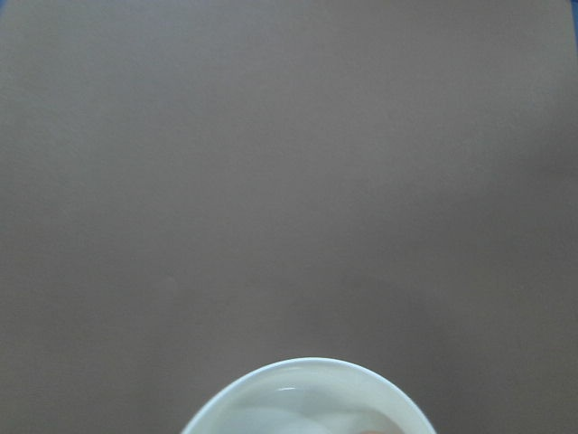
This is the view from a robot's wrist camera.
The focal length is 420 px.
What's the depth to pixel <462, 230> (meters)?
Around 0.241 m.

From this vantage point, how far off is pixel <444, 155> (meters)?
About 0.252 m from the camera.

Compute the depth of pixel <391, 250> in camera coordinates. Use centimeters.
About 23.1 cm.

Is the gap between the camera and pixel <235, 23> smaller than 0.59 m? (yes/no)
Yes

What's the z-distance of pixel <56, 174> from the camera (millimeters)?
It's roughly 212 mm from the lens.

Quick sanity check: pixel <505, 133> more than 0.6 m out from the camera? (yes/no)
No

